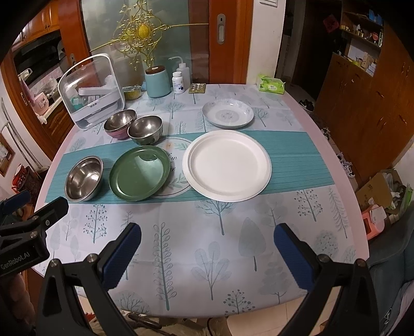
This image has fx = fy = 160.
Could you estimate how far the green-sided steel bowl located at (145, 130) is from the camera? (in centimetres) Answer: 44.5 cm.
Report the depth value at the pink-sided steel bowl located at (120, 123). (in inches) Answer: 18.2 in.
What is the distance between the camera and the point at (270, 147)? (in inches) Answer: 17.4 in.
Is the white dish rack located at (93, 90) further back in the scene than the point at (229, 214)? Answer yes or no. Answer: Yes.
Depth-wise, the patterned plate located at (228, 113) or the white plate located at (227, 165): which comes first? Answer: The white plate.
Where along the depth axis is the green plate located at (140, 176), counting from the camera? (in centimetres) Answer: 38.6 cm.
